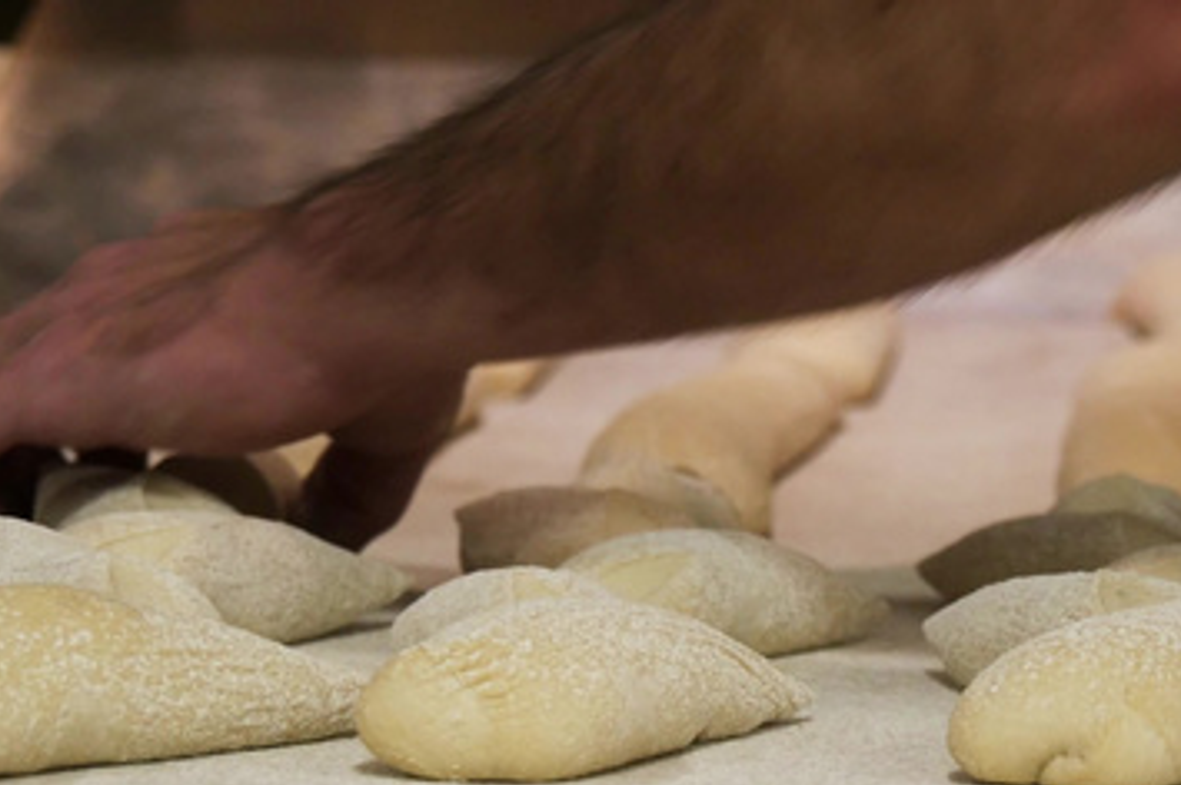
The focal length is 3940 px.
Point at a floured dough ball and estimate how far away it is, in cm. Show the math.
Location: (567, 693)
Opposite edges: (357, 710), (800, 683)
Apparent size = √((800 − 357)² + (710 − 683)²) = 444 px
Real size ≈ 11.5 cm
Distance = focal length × real size / apparent size = 3940 × 11.5 / 444 = 102.0 cm
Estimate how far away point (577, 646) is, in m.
1.030
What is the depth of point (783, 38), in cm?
116.8
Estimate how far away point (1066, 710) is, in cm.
100.1
